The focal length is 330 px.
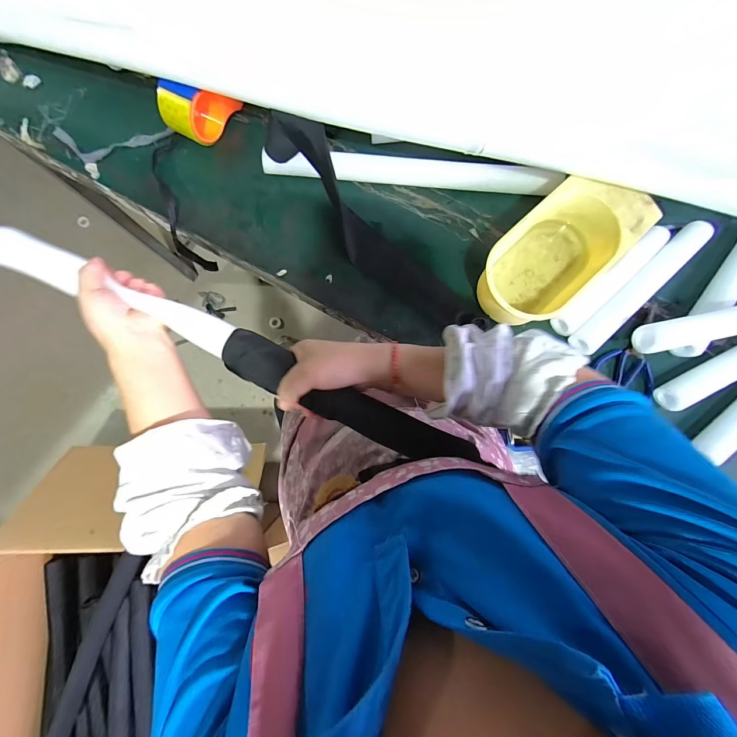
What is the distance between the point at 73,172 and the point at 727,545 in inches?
41.11

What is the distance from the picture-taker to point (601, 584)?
0.178 m

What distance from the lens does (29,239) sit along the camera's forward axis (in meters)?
0.374

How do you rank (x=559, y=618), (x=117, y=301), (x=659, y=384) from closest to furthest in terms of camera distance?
(x=559, y=618) < (x=117, y=301) < (x=659, y=384)

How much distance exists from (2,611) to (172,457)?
96.9 cm

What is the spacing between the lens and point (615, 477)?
0.739ft

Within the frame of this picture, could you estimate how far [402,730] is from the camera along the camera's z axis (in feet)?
0.542

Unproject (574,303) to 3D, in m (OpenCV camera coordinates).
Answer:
(0.344, -0.109, 0.555)

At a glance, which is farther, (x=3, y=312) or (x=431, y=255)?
(x=3, y=312)

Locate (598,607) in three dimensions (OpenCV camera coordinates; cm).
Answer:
(12.0, 12.4, 17.3)

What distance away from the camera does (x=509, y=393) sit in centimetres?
30.2

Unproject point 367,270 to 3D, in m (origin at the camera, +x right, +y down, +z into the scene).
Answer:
(-0.002, -0.177, 0.595)

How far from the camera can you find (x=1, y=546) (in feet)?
2.517

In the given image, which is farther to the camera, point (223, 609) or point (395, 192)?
point (395, 192)

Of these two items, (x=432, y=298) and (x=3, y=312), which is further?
(x=3, y=312)

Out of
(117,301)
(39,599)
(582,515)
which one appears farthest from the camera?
(39,599)

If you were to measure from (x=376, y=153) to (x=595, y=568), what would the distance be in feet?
2.308

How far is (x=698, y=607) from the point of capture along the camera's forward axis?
0.156m

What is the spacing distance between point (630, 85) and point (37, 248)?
98.8cm

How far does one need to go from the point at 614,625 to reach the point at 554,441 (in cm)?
13.4

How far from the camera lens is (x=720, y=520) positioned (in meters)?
0.181

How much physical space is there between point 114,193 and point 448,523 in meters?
0.826

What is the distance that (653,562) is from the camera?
17.7cm
